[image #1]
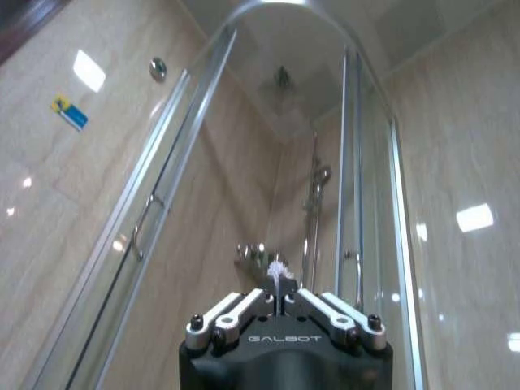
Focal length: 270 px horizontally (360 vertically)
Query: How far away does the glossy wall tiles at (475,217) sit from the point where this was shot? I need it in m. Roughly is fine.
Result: 1.02m from the camera.
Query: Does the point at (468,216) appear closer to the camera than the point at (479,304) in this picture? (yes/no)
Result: No
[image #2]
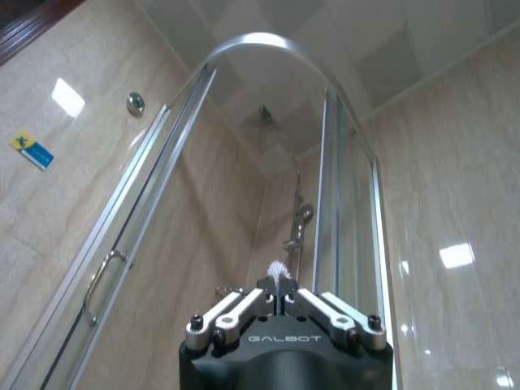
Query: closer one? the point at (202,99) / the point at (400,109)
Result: Looks like the point at (202,99).
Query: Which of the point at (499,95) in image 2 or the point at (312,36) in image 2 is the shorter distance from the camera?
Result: The point at (499,95) in image 2 is nearer.
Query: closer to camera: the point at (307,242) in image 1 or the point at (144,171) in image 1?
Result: Pretty sure it's the point at (144,171) in image 1.
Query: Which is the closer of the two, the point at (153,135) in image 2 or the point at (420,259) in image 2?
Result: That would be the point at (420,259) in image 2.
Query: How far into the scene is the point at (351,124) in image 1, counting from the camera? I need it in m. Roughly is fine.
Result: The camera is 1.08m from the point at (351,124) in image 1.
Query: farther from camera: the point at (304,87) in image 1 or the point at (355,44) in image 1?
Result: Probably the point at (304,87) in image 1.
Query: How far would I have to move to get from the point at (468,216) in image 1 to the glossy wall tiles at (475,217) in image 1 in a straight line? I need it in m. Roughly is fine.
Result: Around 0.02m.
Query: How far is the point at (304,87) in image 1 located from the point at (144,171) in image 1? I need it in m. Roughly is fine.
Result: Around 1.18m.
